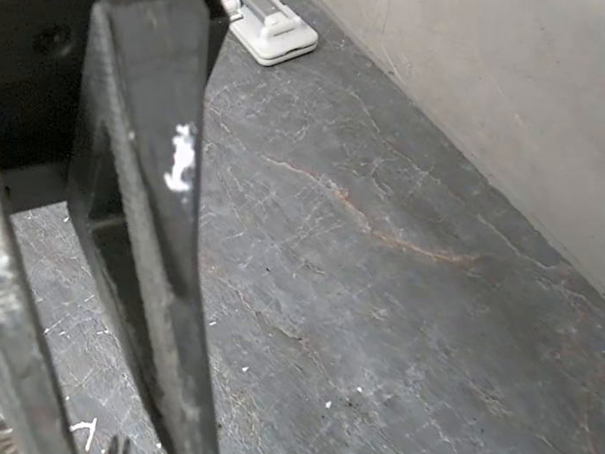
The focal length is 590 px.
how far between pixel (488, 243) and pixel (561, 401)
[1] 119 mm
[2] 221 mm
1
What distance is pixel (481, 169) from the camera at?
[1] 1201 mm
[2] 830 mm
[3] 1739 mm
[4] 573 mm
4
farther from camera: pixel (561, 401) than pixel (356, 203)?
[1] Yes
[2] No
2
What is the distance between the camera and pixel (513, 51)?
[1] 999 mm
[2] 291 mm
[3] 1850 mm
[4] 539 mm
4
